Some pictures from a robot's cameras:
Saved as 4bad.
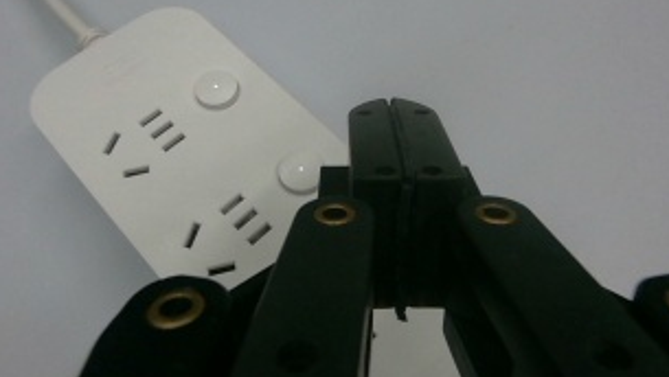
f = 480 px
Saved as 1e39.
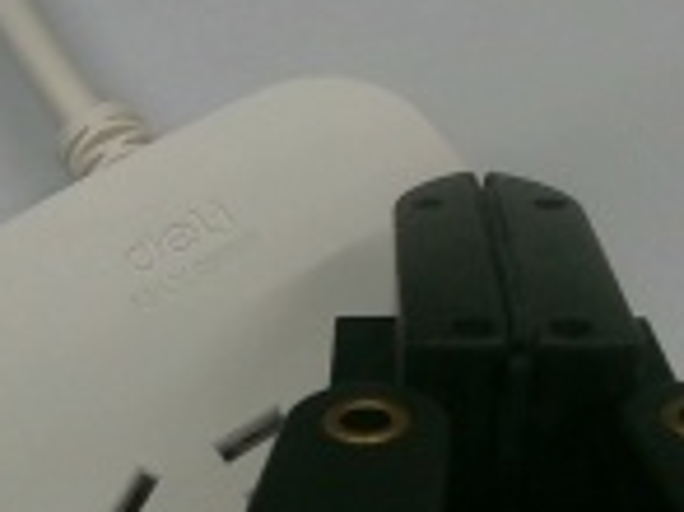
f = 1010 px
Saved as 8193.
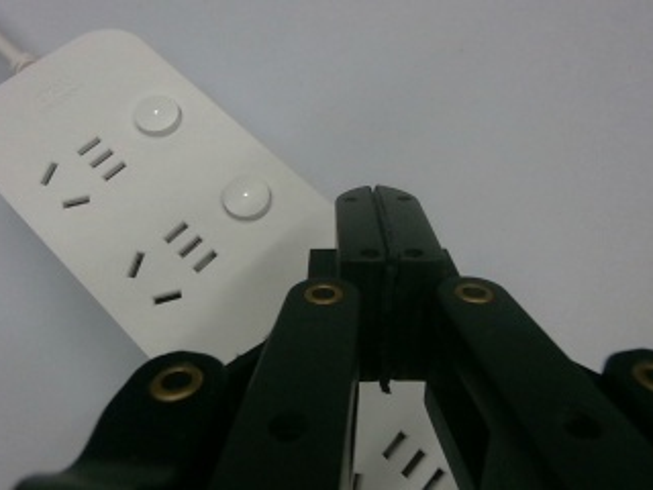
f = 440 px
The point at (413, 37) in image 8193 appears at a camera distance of 20.3 centimetres.
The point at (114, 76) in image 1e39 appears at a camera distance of 17.5 centimetres.
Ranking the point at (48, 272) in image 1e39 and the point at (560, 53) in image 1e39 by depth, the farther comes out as the point at (560, 53) in image 1e39.
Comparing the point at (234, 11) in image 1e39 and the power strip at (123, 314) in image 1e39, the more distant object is the point at (234, 11) in image 1e39.
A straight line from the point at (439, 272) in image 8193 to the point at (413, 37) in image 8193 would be 15.7 centimetres long.
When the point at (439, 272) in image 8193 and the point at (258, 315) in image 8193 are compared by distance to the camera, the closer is the point at (439, 272) in image 8193.
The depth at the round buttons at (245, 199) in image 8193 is 13.6 centimetres.
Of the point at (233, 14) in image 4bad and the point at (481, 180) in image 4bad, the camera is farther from the point at (233, 14) in image 4bad.
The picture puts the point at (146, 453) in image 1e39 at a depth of 10.7 centimetres.
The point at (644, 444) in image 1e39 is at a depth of 7.1 centimetres.
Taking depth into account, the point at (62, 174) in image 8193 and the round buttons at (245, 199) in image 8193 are 5.7 centimetres apart.
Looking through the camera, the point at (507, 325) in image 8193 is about 6.9 centimetres away.
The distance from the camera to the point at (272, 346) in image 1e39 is 11.2 centimetres.
